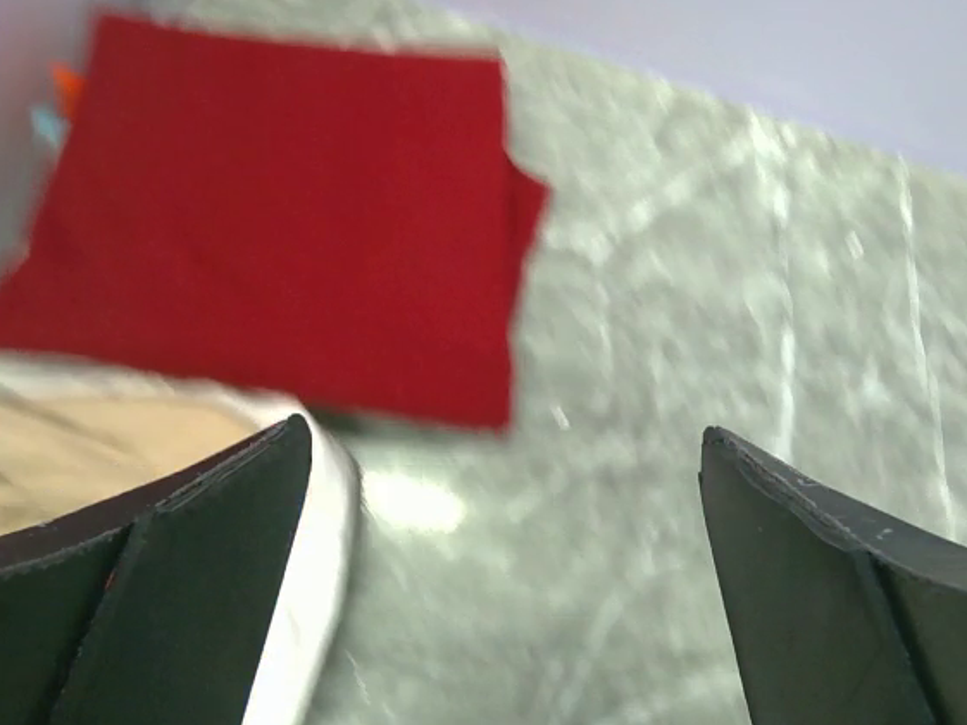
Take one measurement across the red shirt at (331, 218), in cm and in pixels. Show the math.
Actual size ≈ 26.7 cm
Endpoints: (53, 172), (528, 251)
Size in the image = √((528 − 53)² + (251 − 172)²) = 482 px
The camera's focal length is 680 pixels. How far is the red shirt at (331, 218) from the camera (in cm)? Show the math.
Distance from the camera = focal length × actual size ÷ size in the image = 680 × 26.7 ÷ 482 = 37.7 cm
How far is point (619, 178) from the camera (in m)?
0.474
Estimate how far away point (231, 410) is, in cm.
31.5
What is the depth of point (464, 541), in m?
0.389
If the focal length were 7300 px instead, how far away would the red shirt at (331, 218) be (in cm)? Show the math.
Distance from the camera = focal length × actual size ÷ size in the image = 7300 × 26.7 ÷ 482 = 404.4 cm
